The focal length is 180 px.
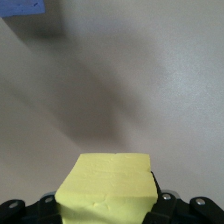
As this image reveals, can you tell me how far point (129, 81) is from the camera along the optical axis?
9.05 inches

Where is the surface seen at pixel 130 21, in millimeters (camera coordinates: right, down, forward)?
(22, -106, 210)

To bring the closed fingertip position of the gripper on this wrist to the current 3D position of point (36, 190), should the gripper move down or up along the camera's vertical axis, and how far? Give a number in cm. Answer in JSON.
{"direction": "down", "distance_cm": 6.8}

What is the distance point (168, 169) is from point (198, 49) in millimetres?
168

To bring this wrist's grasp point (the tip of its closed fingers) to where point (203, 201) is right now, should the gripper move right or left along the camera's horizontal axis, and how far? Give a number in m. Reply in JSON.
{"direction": "right", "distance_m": 0.051}

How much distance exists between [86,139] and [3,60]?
152mm

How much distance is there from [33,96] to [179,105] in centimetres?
19.8

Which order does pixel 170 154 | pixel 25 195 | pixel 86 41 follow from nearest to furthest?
pixel 86 41, pixel 170 154, pixel 25 195

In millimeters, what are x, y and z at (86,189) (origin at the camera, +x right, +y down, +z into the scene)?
(-15, 47, 111)

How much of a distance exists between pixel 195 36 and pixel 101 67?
0.389 feet

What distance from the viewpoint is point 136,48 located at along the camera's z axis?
0.217 m

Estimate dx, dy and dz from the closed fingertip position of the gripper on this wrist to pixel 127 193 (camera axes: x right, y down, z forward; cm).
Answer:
(0.7, -1.2, -5.9)

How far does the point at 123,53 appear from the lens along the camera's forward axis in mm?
221

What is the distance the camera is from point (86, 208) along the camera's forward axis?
0.106 m

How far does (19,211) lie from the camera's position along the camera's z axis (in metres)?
0.104

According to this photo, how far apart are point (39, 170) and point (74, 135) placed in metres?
0.088

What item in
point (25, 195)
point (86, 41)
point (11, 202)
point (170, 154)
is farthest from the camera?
point (25, 195)

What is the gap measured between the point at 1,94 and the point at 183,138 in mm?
258

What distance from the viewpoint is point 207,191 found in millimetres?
261

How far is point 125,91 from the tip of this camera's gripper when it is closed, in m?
0.113

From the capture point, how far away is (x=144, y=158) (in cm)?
15.1

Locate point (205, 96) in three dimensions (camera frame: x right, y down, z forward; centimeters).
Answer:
(11.9, -1.9, 22.2)

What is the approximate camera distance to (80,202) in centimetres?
10.6

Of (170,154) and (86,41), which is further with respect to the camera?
(170,154)

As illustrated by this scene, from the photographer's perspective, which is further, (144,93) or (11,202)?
(144,93)

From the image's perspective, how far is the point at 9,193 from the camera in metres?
0.313

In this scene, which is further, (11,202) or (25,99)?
(25,99)
